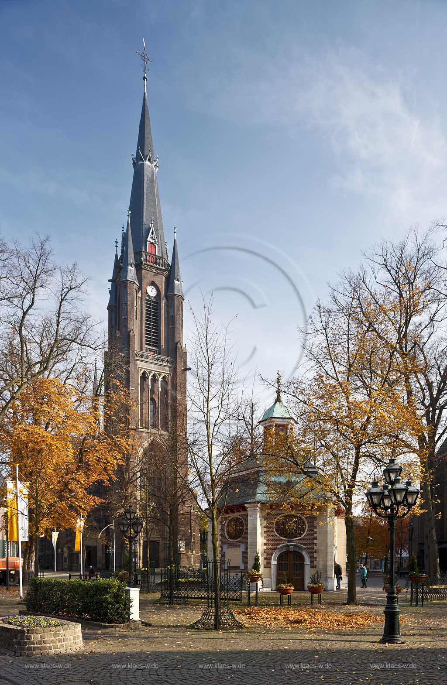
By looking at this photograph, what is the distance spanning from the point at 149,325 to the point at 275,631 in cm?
6412

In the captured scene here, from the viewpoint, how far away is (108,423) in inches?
1566

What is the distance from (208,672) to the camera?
39.0ft

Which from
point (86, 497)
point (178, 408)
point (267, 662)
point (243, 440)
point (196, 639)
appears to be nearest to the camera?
point (267, 662)

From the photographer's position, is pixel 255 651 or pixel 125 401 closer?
pixel 255 651

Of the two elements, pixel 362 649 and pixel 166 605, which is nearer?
pixel 362 649

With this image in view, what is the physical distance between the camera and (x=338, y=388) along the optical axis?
84.9 ft

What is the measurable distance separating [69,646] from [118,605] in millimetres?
3653

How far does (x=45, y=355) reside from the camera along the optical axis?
34.5m

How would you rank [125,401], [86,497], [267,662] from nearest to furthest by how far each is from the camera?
[267,662] → [86,497] → [125,401]

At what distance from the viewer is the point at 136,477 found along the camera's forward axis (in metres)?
45.2

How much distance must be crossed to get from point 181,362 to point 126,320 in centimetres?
901

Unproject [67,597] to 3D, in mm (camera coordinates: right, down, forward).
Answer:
(-4849, 7936, 19141)

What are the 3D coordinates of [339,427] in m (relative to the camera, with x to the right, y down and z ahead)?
(4.81, 3.53, 25.39)

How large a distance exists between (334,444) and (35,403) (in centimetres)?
1432

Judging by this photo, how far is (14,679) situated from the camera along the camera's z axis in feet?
36.9

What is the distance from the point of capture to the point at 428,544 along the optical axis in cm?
3388

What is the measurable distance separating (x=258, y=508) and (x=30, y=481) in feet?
40.8

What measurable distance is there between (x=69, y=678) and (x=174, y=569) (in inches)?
910

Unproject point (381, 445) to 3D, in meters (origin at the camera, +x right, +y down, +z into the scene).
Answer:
(6.43, 4.21, 25.05)

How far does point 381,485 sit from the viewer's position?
25797 mm

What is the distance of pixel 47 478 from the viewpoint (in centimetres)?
3012

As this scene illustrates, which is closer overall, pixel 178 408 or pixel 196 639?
pixel 196 639
